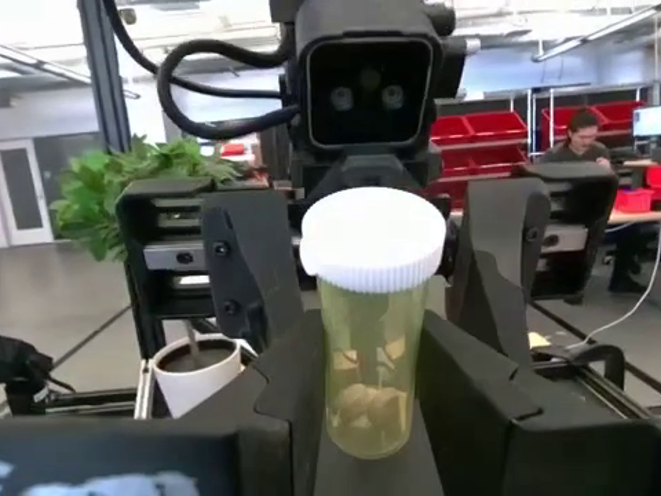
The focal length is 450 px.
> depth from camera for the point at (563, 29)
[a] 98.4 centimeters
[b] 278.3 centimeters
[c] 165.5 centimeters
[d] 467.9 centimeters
d
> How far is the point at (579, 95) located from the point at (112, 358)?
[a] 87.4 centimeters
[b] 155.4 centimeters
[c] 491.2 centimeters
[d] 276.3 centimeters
c
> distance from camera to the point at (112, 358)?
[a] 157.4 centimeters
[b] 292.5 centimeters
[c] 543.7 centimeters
b
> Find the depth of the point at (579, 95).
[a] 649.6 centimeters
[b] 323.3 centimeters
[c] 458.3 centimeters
c
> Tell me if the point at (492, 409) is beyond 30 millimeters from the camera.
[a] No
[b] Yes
b
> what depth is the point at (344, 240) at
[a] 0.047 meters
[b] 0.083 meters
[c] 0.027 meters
b
